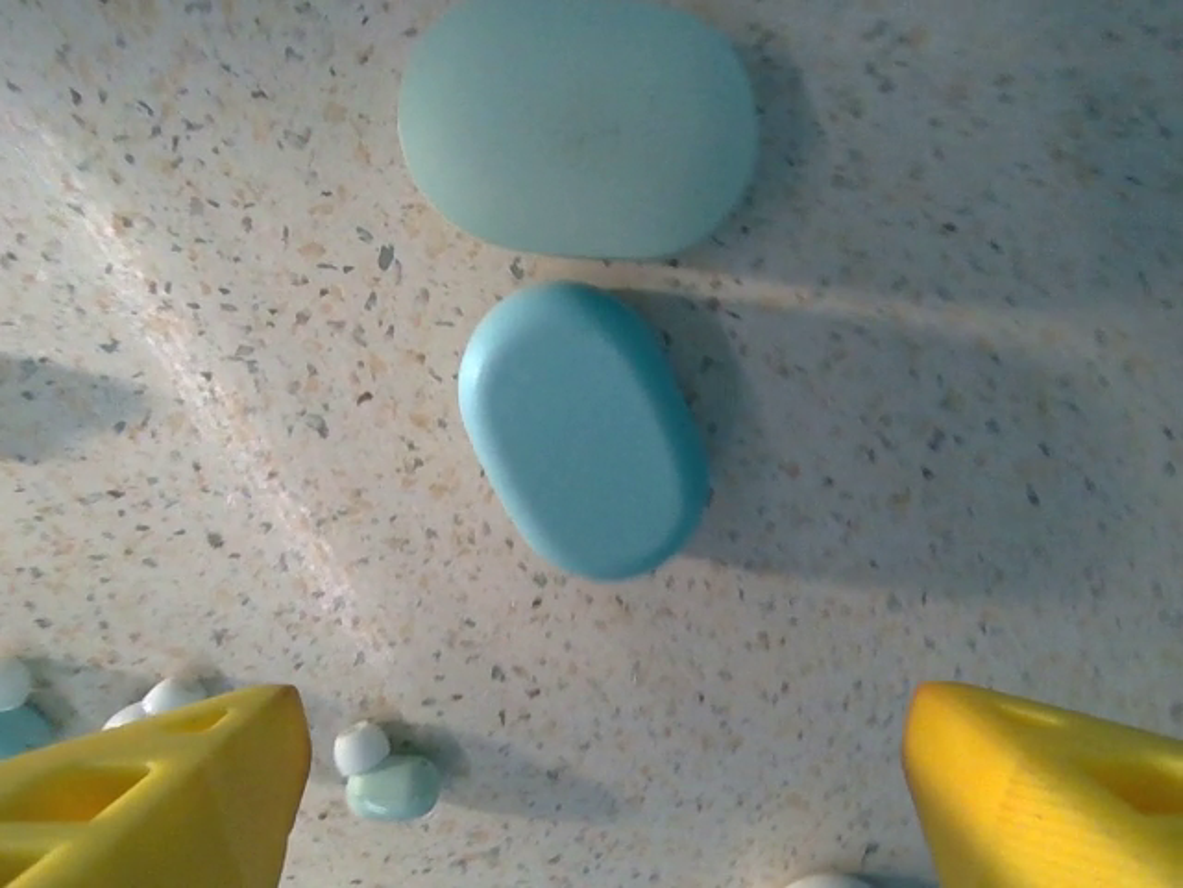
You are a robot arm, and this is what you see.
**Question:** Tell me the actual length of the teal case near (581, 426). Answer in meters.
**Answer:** ~0.057 meters

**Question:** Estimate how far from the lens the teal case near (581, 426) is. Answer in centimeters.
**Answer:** ~12.8 centimeters

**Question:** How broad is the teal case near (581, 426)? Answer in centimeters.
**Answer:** ~3.8 centimeters

